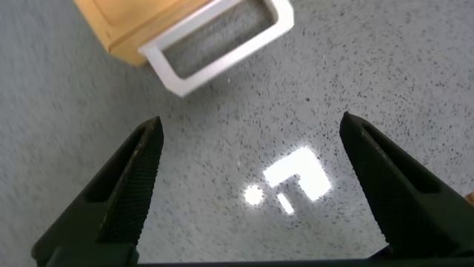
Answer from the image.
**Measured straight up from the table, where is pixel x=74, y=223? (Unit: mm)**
Around 215 mm.

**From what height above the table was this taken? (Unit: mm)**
Around 280 mm.

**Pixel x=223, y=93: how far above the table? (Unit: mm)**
Around 0 mm.

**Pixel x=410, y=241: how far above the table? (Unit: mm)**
Around 214 mm.

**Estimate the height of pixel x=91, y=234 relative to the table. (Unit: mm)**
Around 218 mm.

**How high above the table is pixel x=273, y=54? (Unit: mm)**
Around 0 mm.

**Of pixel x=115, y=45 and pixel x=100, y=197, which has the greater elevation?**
Pixel x=100, y=197.

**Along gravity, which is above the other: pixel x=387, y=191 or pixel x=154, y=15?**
Pixel x=387, y=191.

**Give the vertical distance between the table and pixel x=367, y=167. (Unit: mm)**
Around 191 mm.

